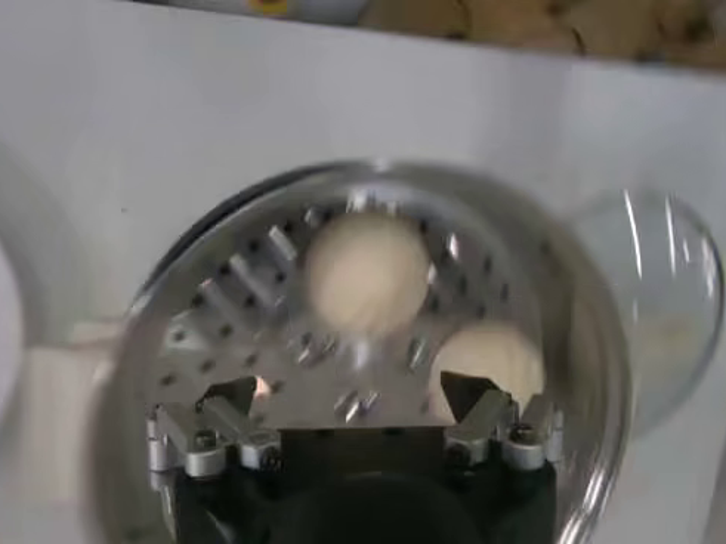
<question>I need the actual distance from the steamer near [158, 348] to point [346, 373], not the on-screen one. Round it. Reply in plain English.</question>
<answer>Straight line: 5 in.</answer>
<question>Based on this photo, what's the distance between point [392, 339] and point [28, 111]? Round it. Reply in plain English.</question>
<answer>Best guess: 13 in.</answer>
<question>Estimate the distance from the camera to point [346, 373]. Round it. Reply in plain English.</question>
<answer>It's about 12 in away.</answer>
<question>Could you estimate how far the steamer near [158, 348] is from the camera? Round it. Reply in plain English.</question>
<answer>Maybe 11 in.</answer>
<question>What's the distance from my viewpoint to point [392, 339]? Round it. Reply in plain English.</question>
<answer>The camera is 13 in from point [392, 339].</answer>
